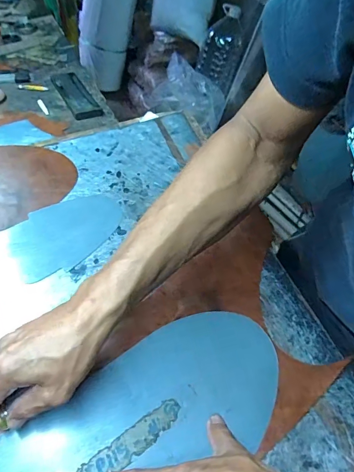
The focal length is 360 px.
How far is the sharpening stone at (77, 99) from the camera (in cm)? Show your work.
Edges: (58, 73), (92, 118)
True span: about 11.0 cm
Span in the image = sqrt((92 - 58)^2 + (118 - 73)^2) = 56 px
Distance = focal length * true span / span in the image = 360 * 11.0 / 56 = 70.7 cm
